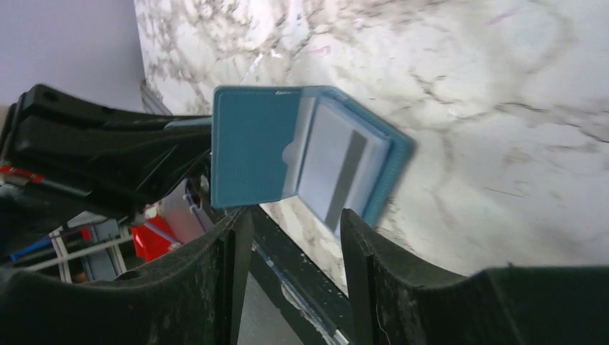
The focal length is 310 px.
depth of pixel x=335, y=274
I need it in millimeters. 283
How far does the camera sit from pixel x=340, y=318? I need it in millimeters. 297
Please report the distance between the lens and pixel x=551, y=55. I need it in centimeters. 12.3
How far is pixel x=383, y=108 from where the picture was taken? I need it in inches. 7.6
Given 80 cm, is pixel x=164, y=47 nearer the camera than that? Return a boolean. True
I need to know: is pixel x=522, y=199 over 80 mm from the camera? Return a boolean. True
